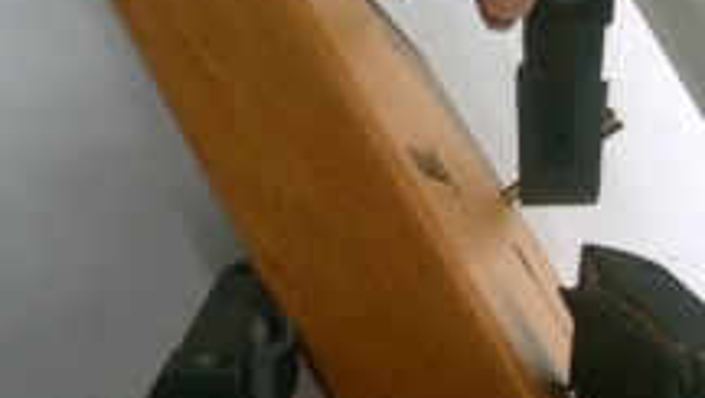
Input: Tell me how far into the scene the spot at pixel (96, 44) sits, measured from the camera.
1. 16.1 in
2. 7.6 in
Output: 2
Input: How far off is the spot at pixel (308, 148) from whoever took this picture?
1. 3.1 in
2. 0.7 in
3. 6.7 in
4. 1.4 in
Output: 1
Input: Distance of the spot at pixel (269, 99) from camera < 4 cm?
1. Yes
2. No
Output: 2
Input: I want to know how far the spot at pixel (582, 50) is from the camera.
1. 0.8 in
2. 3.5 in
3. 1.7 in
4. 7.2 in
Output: 4
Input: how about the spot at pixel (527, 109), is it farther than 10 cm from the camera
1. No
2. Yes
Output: 2
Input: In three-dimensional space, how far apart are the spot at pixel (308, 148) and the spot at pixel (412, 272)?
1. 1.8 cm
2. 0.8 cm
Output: 1
